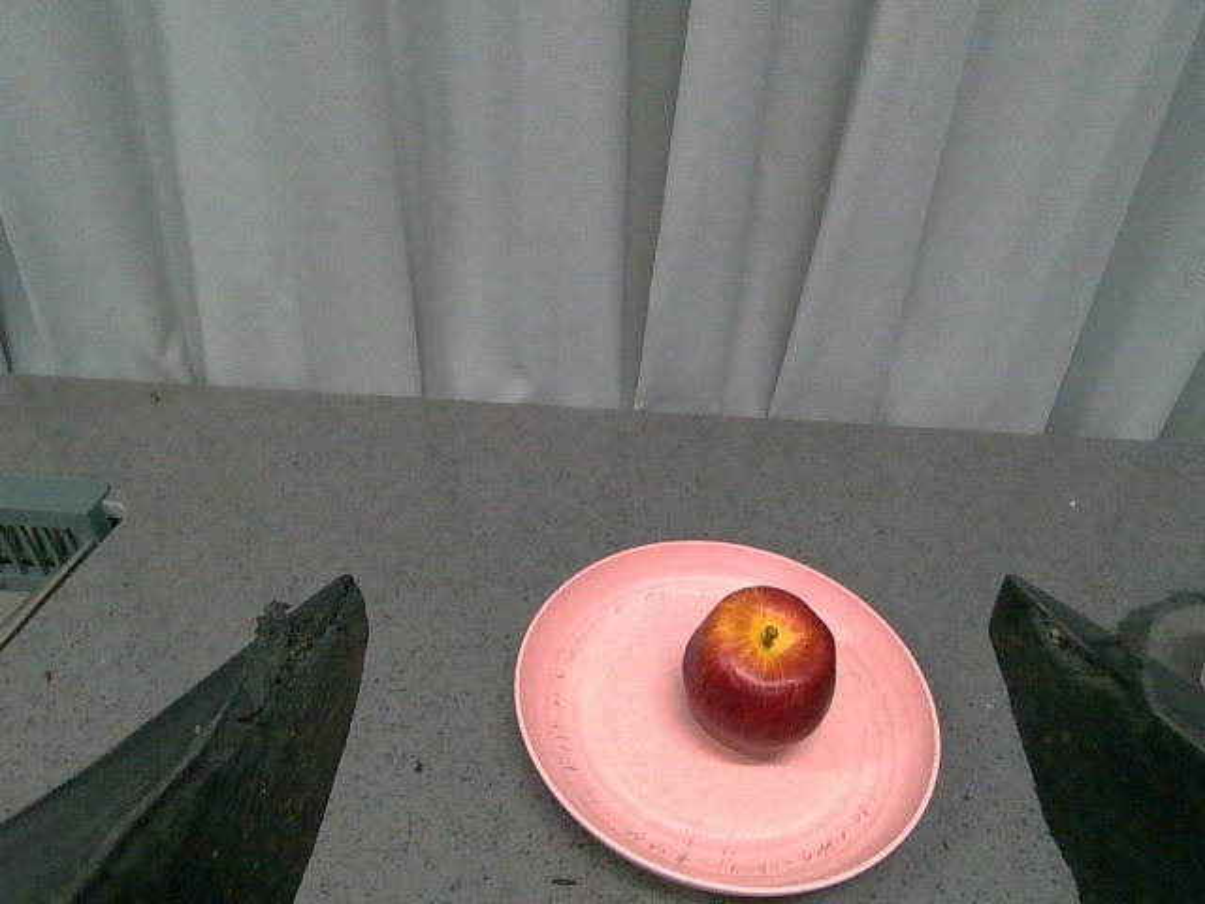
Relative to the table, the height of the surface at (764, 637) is 76 millimetres.
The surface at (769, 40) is 312 millimetres above the table.
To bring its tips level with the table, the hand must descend 280 millimetres.
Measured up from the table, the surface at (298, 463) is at 0 millimetres.
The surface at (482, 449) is 0 millimetres above the table.
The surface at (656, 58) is 293 millimetres above the table.
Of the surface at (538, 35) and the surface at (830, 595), the surface at (538, 35) is higher.
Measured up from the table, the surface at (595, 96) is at 267 millimetres.
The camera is 352 millimetres above the table.
